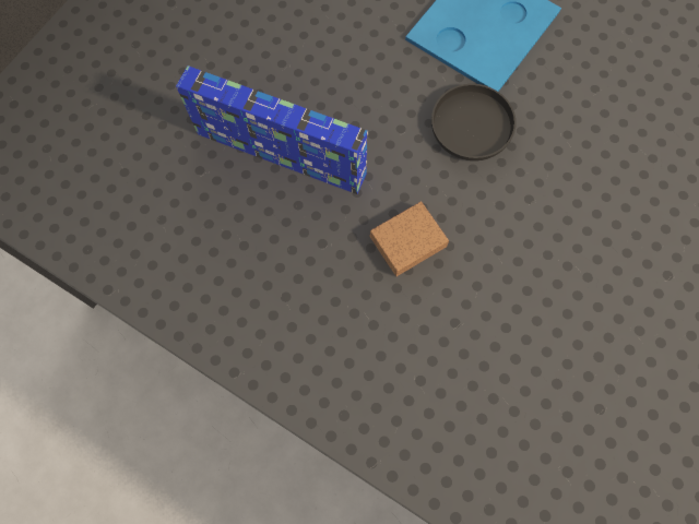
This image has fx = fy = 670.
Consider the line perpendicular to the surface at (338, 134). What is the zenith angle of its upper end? Approx. 0°
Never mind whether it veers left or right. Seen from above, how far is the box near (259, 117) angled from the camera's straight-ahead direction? Approx. 65°
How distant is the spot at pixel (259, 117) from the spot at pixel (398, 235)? Approx. 21.9 centimetres
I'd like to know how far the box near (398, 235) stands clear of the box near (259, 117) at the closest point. Approx. 5.9 centimetres
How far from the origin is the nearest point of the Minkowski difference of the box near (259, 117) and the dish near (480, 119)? Approx. 10.4 centimetres
